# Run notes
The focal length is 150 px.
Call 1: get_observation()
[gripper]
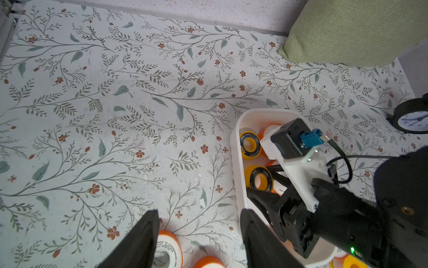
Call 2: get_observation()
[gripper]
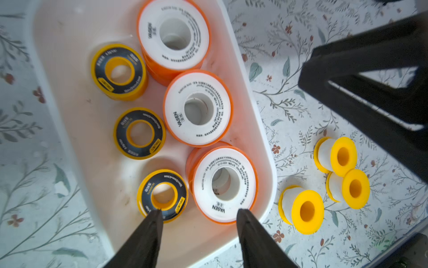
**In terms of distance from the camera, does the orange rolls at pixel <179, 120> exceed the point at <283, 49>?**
No.

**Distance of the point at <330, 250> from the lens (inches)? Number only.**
9.6

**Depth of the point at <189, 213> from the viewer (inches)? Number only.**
7.0

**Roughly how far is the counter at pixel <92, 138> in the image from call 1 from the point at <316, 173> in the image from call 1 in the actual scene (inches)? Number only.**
13.5

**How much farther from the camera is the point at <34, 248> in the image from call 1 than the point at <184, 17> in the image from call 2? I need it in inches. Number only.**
3.3

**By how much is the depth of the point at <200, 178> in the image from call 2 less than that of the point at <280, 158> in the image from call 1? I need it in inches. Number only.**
0.9

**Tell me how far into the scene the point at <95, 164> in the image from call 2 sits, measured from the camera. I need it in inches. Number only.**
5.3

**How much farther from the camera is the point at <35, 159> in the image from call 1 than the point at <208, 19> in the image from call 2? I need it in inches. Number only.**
3.9

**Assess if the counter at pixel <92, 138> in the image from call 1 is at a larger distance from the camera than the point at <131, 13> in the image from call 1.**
No.

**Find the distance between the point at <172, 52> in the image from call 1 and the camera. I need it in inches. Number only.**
14.0

